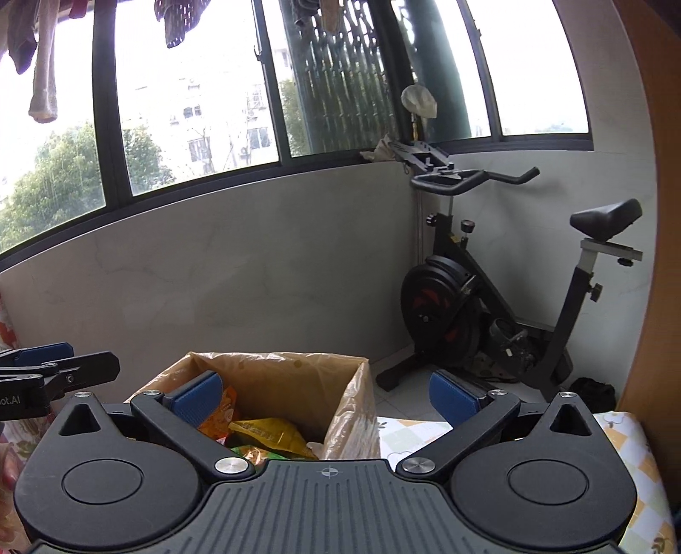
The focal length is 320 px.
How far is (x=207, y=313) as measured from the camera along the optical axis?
46.66 inches

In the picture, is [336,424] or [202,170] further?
[202,170]

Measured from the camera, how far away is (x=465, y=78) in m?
1.201

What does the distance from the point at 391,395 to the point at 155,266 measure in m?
1.134

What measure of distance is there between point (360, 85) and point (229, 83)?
75.7 centimetres

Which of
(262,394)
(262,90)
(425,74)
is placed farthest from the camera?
(425,74)

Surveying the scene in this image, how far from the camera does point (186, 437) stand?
0.065 m

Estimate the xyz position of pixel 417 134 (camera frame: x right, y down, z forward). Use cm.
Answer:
(47.0, -86.8, 150.1)

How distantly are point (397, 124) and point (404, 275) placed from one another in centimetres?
86.5

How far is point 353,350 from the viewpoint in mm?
1583

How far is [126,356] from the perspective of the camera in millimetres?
1045

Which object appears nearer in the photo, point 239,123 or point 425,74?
point 239,123

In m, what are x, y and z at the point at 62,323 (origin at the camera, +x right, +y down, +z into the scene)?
(-1.022, 0.107, 0.887)

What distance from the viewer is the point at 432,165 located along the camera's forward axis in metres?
1.078

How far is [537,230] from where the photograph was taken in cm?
106.8

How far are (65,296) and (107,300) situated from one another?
18.3 cm

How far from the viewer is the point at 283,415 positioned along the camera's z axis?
1.423 feet

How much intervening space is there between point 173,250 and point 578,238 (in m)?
1.520

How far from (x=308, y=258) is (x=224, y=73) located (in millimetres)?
941

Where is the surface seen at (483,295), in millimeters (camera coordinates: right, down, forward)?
(580, 1, 1103)

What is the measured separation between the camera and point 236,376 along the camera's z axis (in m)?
0.450

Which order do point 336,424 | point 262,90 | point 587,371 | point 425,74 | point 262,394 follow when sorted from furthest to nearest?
point 425,74
point 262,90
point 587,371
point 262,394
point 336,424
